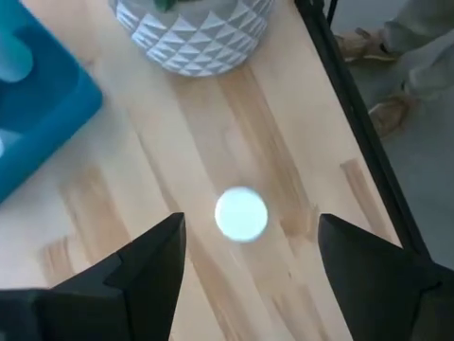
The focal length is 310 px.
Q: What horizontal-and-vertical displacement aligns the gripper with the white faceted pot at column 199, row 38 (centimeters)?
A: Left by 2.7 cm and up by 7.0 cm
Q: What's the left-right separation from the fingertips to the teal basket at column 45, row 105 (centimeters)?
A: Left by 18.0 cm
Q: Estimate the distance from the fingertips to the round cap at column 240, row 209. Measure in centimeters.
A: About 10.8 cm
Q: How far should I advance the hand so its fingertips are level with the teal basket (centimeters)?
A: About 19.3 cm
Q: Where along the depth axis is the white faceted pot, counting from the camera (centimeters)?
A: About 19.3 cm
